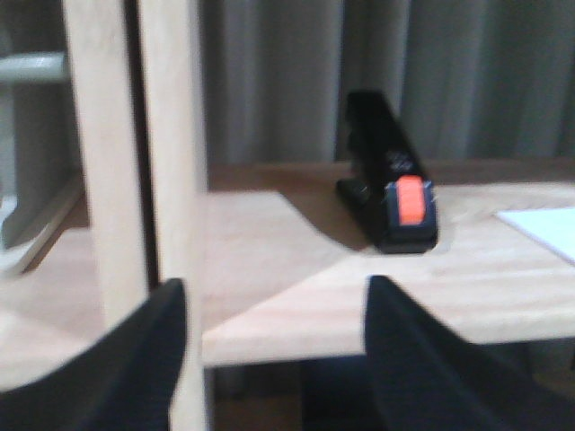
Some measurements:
### To centre the stapler seen at x=395, y=194 in the photo, should the stapler seen at x=395, y=194 be slid left or right, as seen from the camera?
Left

### To stack the vertical wooden post seen at x=109, y=136 on top of the stapler seen at x=395, y=194, which way across the picture must the vertical wooden post seen at x=109, y=136 be moved, left or right?
Right

### Would it be accurate to say the stapler seen at x=395, y=194 is farther from the camera than the vertical wooden post seen at x=109, y=136?
Yes

